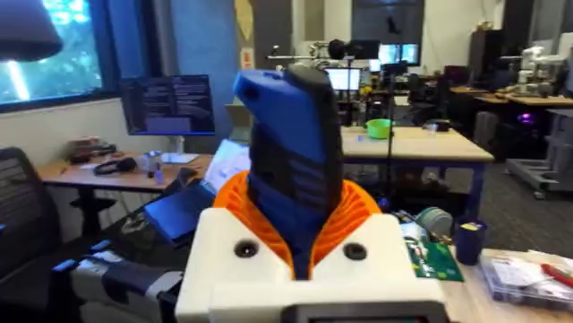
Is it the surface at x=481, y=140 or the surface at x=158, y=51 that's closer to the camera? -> The surface at x=158, y=51.
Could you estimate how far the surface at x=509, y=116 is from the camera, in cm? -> Around 455 cm.
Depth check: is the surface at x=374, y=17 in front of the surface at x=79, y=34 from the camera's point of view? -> No.
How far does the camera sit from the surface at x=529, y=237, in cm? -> Around 247 cm.
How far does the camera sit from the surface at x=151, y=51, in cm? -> Around 300 cm.
